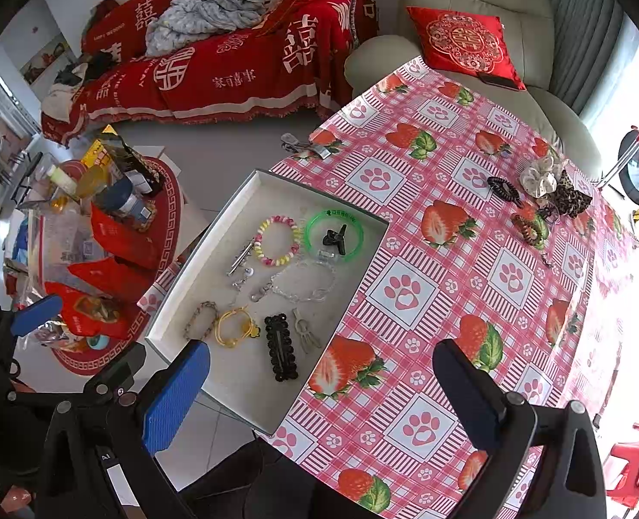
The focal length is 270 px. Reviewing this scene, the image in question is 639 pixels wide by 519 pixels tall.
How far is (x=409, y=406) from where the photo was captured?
10.64 inches

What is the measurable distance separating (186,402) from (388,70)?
0.846m

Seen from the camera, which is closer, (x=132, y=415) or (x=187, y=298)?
(x=132, y=415)

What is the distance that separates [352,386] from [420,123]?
0.462 metres

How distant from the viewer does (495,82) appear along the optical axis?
0.632 meters

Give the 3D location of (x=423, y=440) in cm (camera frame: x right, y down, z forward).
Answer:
(12.8, 22.1, 25.1)

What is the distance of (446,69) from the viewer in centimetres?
68.6

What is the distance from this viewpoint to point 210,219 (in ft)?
3.400

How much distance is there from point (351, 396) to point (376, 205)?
0.260 metres

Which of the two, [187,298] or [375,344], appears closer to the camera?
[375,344]

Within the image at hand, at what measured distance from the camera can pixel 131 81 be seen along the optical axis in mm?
957

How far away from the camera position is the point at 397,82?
18.74 inches

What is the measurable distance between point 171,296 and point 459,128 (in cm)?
57.9

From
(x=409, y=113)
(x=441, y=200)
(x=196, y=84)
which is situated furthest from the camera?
(x=196, y=84)

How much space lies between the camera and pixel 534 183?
34.5 centimetres

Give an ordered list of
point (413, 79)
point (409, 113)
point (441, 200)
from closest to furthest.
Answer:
1. point (441, 200)
2. point (409, 113)
3. point (413, 79)

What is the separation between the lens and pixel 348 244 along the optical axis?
13.40 inches

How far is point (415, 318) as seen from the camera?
1.013 feet

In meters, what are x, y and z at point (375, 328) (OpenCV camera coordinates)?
(0.067, 0.084, 0.309)

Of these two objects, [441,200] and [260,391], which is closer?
[260,391]

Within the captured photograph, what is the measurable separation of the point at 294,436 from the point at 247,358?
0.114 metres

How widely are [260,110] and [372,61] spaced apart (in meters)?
0.617

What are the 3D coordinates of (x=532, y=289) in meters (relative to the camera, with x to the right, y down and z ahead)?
(0.321, 0.042, 0.304)
